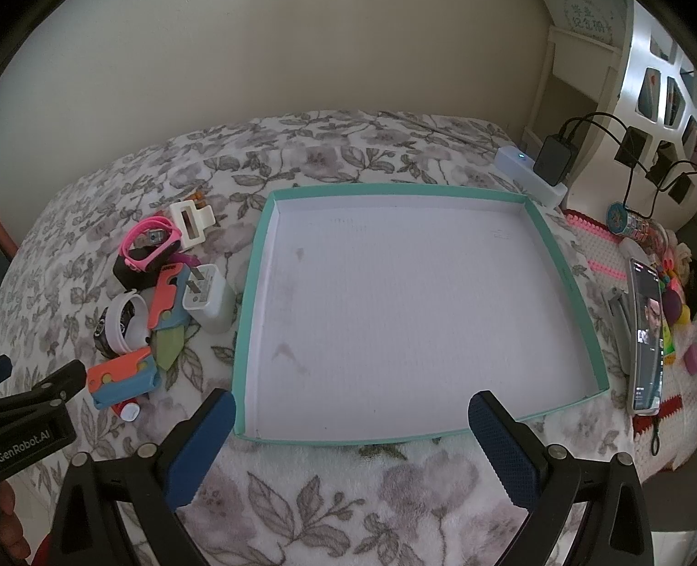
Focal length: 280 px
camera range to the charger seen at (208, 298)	19.3 cm.
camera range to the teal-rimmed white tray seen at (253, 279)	21.9 cm.
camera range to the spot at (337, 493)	14.8 cm.
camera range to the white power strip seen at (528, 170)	31.5 cm.
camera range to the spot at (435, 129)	41.9 cm.
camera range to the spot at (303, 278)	24.5 cm.
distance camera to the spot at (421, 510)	13.8 cm.
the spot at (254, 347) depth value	20.5 cm.
